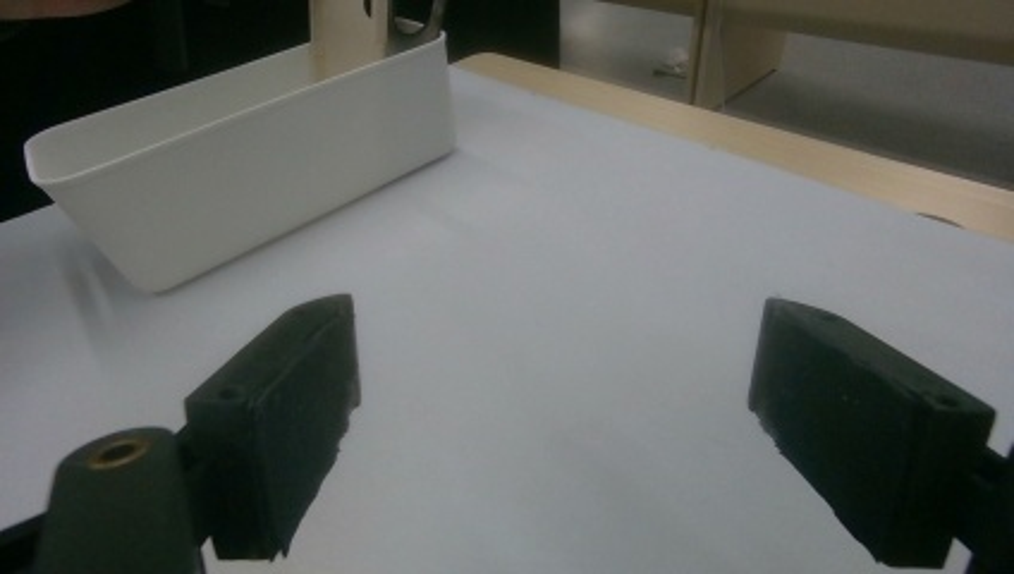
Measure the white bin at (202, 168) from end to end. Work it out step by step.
Physical size ≈ 25.5 cm
Opposite edges: (75, 219), (447, 95)
Apparent size = √((447 - 75)² + (219 - 95)²) = 392 px
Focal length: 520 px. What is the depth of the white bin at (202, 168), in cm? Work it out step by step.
Depth = focal length · physical size / apparent size = 520 · 25.5 / 392 = 33.8 cm
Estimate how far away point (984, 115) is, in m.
1.662
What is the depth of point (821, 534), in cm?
19.7
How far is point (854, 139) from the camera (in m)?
1.649
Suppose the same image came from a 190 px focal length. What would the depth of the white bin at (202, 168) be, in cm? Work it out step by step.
Depth = focal length · physical size / apparent size = 190 · 25.5 / 392 = 12.4 cm
